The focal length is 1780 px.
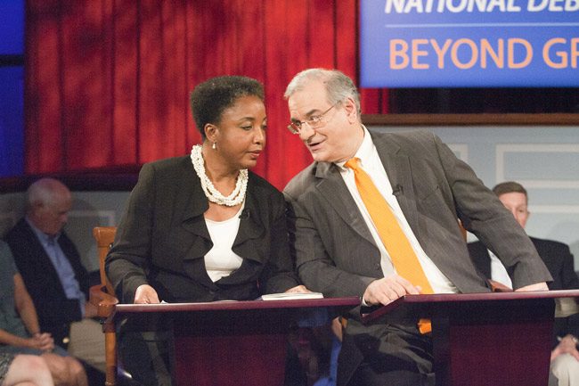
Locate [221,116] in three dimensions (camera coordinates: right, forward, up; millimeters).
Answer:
(-227, 5926, 255)

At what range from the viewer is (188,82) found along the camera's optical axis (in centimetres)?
1064

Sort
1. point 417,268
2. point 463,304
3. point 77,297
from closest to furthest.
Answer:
point 463,304 → point 417,268 → point 77,297

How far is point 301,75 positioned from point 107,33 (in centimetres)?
464

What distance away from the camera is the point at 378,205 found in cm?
593

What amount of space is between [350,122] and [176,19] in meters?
4.64

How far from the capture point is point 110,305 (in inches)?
231

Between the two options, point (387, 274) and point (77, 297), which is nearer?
point (387, 274)

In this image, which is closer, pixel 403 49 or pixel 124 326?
pixel 124 326

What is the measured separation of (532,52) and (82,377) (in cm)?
320

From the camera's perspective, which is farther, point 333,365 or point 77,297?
point 77,297

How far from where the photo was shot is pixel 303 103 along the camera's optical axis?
6117 mm

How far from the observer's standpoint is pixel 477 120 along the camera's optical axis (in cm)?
948

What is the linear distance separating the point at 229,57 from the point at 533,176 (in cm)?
205

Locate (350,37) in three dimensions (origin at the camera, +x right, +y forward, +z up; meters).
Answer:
(0.36, 10.55, 0.92)

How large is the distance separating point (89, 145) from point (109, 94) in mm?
333

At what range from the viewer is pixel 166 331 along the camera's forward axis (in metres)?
4.71

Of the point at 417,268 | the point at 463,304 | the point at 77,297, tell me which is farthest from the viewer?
the point at 77,297

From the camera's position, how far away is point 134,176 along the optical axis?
33.6 ft

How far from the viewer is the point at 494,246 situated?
584cm

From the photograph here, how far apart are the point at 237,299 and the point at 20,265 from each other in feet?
11.2

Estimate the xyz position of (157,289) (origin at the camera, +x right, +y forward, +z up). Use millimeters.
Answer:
(-431, 5789, -313)

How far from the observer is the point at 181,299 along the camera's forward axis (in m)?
5.70
